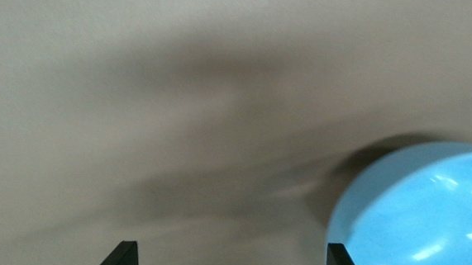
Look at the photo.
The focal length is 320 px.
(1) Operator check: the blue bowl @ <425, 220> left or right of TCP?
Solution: Right.
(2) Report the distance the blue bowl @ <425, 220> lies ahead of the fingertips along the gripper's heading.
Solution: Approx. 1.8 inches.
